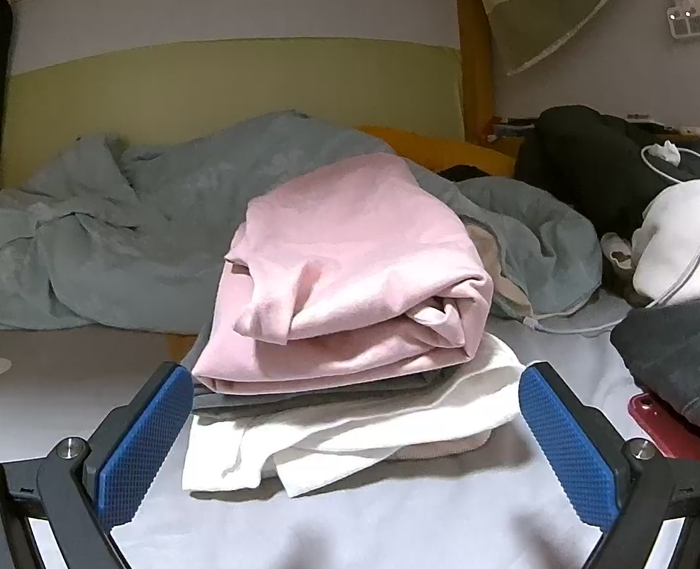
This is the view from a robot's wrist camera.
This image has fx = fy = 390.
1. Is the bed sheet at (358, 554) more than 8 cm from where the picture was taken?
Yes.
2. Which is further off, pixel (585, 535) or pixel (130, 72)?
pixel (130, 72)
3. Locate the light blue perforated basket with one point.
Not in view.
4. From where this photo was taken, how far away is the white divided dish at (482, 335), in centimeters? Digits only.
No white divided dish visible.
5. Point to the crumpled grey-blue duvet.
(72, 255)
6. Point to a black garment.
(581, 153)
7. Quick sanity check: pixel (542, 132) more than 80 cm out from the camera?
No.
